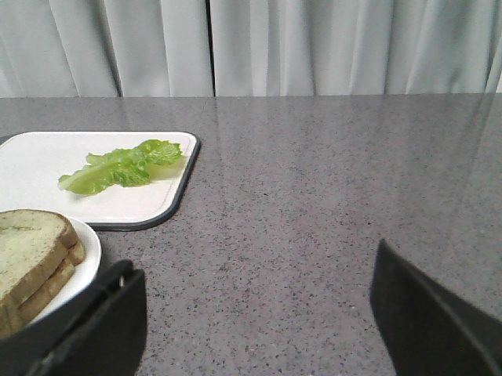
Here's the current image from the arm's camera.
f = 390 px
### If the gripper moves 10 cm in the direction it points, is it still short of the plate at x=86, y=270, or not?
(A) No (B) Yes
(B)

### How far away is the bread at x=41, y=246 from the hand's fingertips?
(A) 29.7 cm (B) 13.9 cm (C) 6.5 cm
(A)

### Is the lettuce at x=124, y=168 located on the left relative to the gripper in this image?
(A) Yes (B) No
(A)

### Distance from the jaw tips to the lettuce at x=124, y=168 along the approach axis?
(A) 37.8 cm (B) 22.7 cm
(A)

### Check whether the plate at x=86, y=270 lies right of the TCP.
(A) No (B) Yes
(A)

